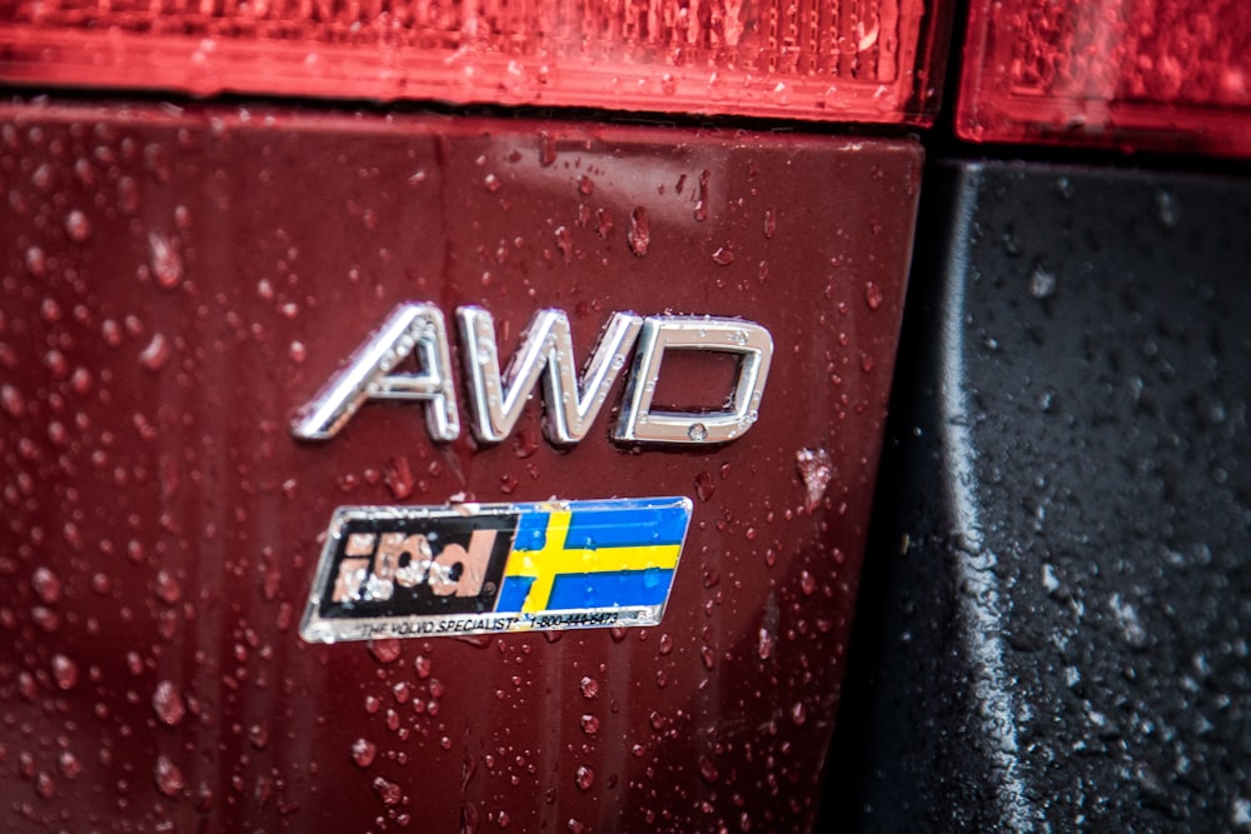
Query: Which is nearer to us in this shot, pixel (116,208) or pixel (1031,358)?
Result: pixel (116,208)
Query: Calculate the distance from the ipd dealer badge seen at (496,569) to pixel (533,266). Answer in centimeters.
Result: 5.9
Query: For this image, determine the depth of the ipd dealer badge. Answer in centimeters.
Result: 33.0
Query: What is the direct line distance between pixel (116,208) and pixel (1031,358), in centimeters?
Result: 19.3
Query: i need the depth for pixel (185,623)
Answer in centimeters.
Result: 31.4
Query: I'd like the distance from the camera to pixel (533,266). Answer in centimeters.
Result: 32.6
